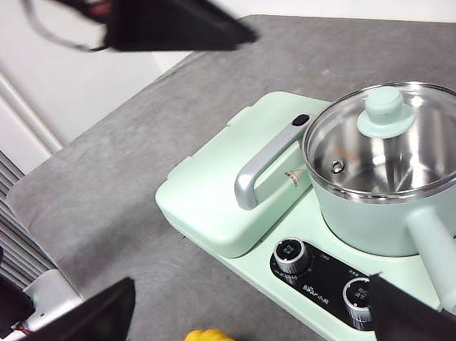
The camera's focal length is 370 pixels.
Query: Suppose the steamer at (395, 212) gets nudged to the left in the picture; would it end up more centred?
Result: yes
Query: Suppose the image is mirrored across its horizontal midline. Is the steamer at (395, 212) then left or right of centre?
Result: right
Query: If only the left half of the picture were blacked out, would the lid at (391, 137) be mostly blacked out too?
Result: no
